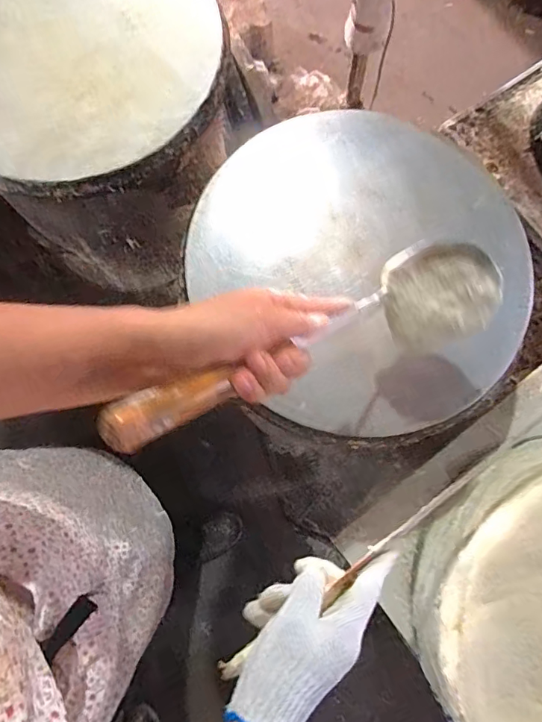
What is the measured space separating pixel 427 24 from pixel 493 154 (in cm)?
136.8

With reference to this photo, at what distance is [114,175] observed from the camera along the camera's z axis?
1.864ft

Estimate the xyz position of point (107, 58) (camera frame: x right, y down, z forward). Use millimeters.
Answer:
(-196, -363, 581)

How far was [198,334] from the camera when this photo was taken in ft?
1.049

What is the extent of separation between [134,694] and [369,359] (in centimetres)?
125.1

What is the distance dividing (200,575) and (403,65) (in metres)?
1.777

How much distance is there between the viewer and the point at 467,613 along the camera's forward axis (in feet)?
1.605

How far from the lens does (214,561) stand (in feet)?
4.337

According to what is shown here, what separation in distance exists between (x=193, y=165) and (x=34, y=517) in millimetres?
483

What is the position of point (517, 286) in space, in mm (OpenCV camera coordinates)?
(277, -84, 544)

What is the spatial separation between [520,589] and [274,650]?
0.935 ft

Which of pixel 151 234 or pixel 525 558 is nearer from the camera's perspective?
pixel 525 558

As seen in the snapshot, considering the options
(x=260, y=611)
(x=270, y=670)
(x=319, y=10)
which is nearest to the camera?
(x=270, y=670)

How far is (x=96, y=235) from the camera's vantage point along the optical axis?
716 mm

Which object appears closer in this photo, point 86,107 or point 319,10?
point 86,107

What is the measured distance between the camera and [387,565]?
0.423m

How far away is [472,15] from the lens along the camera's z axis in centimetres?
170.3

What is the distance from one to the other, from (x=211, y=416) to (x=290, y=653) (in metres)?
0.966

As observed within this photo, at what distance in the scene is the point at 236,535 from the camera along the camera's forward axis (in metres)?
1.329

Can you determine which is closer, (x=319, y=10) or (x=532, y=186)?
(x=532, y=186)

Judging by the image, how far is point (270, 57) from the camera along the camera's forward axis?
5.247ft

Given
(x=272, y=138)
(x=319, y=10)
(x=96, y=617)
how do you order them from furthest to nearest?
(x=319, y=10) → (x=272, y=138) → (x=96, y=617)

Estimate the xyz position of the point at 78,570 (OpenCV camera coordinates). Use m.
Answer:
(-0.189, 0.205, 0.475)
